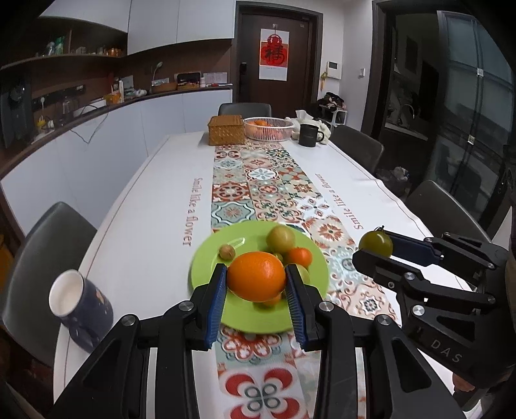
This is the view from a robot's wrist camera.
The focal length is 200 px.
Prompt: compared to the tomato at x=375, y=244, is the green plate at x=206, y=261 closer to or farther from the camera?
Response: farther

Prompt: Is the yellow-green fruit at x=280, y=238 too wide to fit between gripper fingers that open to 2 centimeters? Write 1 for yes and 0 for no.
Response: 1

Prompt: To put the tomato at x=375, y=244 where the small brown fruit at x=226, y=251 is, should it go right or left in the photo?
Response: left

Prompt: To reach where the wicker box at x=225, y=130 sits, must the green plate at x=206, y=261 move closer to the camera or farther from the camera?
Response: farther

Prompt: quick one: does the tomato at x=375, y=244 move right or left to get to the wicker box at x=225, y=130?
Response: left

